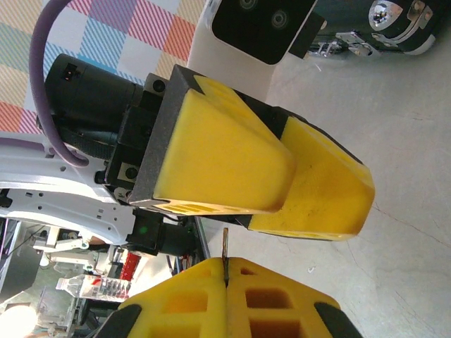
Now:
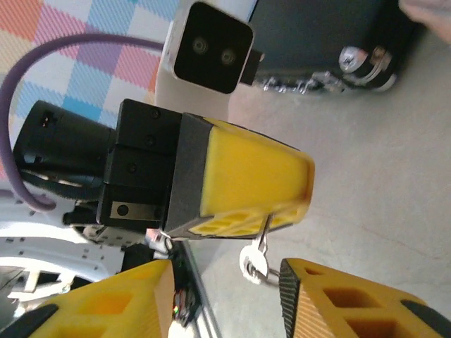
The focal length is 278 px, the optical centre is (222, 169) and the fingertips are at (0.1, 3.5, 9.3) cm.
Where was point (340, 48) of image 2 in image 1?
[370, 1]
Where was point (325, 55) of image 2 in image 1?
[353, 9]
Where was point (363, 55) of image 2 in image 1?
[397, 9]
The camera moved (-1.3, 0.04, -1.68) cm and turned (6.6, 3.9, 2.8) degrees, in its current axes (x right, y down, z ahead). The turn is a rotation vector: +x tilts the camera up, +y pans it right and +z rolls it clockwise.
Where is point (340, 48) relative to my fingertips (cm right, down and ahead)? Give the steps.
In image 1: (370, 1)
Lens distortion: small
With the camera's turn undone = (370, 1) rotated by (-6.6, -3.9, -2.8) degrees = (332, 41)
Parallax in x = 332 − 340 = -8 px, too small to triangulate
Depth ≈ 25.0 cm
Right of the camera = (x − centre x) × depth / focal length = (340 − 222) × 25.0 / 278 = 10.6 cm
Down from the camera = (y − centre y) × depth / focal length = (48 − 169) × 25.0 / 278 = -10.9 cm
Offset = (right, down, depth) − fingertips = (10.6, -10.9, 25.0) − (0.1, 3.5, 9.3) = (10.5, -14.4, 15.7) cm
Between the fingers? no
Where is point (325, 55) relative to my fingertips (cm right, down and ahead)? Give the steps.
In image 1: (353, 9)
Lens distortion: small
With the camera's turn undone = (353, 9) rotated by (-6.6, -3.9, -2.8) degrees = (317, 48)
Parallax in x = 317 − 325 = -8 px, too small to triangulate
Depth ≈ 26.7 cm
Right of the camera ≈ 10.0 cm
Down from the camera ≈ -11.1 cm
Offset = (right, down, depth) − fingertips = (10.0, -11.1, 26.7) − (0.1, 3.5, 9.3) = (9.9, -14.6, 17.4) cm
Between the fingers? no
